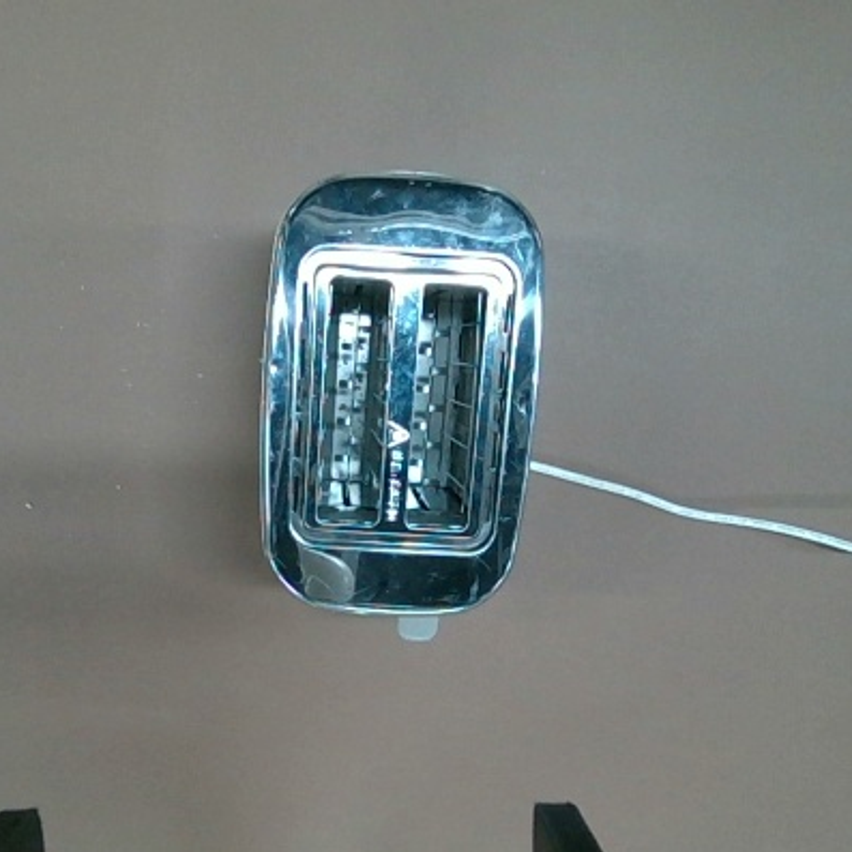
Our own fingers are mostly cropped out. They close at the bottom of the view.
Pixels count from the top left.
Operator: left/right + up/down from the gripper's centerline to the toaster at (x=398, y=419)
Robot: The move is 45 mm right and 79 mm up.
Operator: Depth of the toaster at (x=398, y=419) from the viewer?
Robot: About 480 mm.
